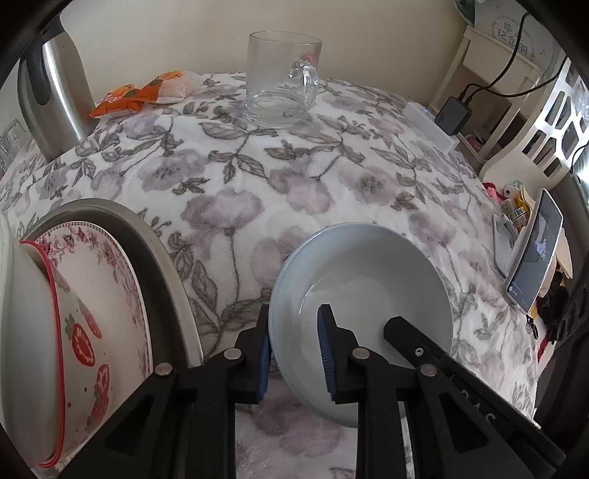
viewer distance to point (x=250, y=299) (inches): 6.0
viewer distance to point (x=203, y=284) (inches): 6.0
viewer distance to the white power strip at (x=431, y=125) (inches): 11.6
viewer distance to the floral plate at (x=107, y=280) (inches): 4.4
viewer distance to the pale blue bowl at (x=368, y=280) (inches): 5.7
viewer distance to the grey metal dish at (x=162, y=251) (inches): 4.1
